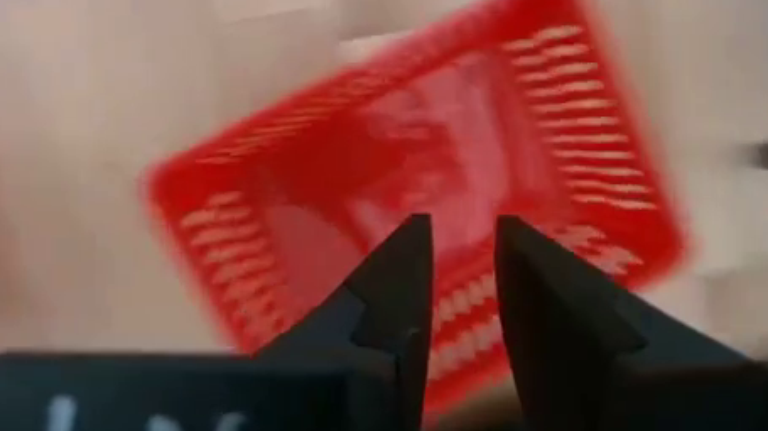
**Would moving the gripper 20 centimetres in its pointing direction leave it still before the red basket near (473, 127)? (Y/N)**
N

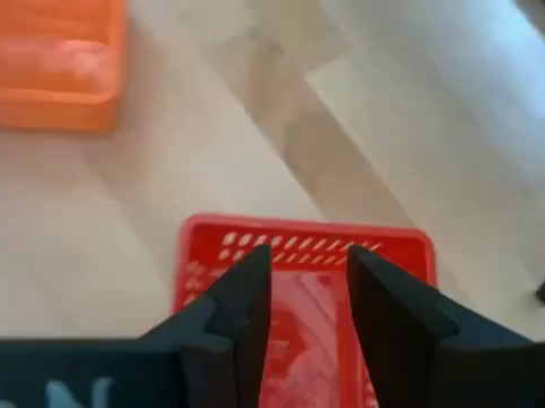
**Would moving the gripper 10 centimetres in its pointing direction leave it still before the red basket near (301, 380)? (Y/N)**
N

